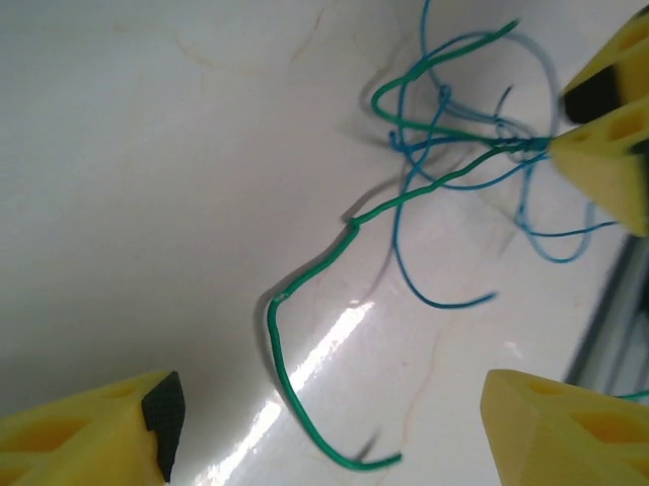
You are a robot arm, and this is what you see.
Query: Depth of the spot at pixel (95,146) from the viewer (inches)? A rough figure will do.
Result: 5 inches.
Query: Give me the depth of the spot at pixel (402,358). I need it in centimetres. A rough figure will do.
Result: 17 centimetres.
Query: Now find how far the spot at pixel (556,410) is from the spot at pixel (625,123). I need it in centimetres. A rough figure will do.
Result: 10 centimetres.
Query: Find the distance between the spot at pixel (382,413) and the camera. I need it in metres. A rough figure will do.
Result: 0.16 metres.
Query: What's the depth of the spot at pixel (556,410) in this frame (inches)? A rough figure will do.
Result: 3 inches.
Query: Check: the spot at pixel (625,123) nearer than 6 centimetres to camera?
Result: No.
